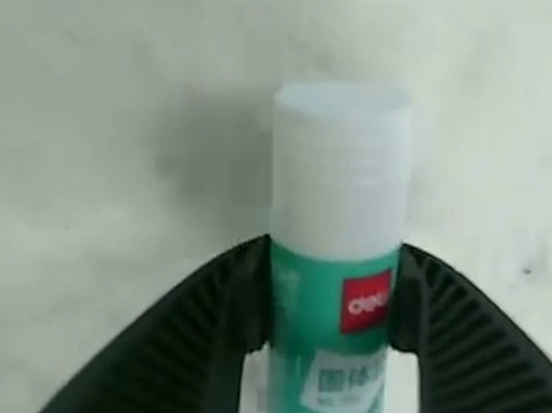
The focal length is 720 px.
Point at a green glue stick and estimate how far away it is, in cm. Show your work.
Pixel: (337, 188)
Edge pixels: (275, 309), (386, 313)
Apparent size = √((386 − 275)² + (313 − 309)²) = 111 px
Physical size ≈ 1.9 cm
Distance from the camera = focal length × physical size ÷ apparent size = 720 × 1.9 ÷ 111 = 12.3 cm
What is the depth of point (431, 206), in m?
0.142
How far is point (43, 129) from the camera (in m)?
0.134
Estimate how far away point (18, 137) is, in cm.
13.4
